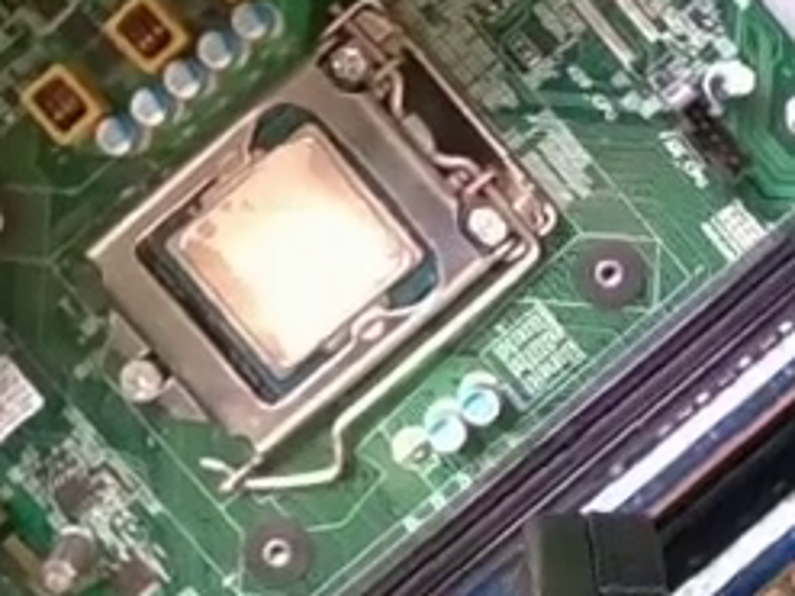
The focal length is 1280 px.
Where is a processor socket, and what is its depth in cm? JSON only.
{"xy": [358, 220], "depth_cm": 21.2}
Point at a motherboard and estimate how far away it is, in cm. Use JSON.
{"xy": [243, 165], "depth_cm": 21.2}
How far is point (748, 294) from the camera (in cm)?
21.4
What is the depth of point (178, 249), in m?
0.213
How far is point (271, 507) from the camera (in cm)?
21.9
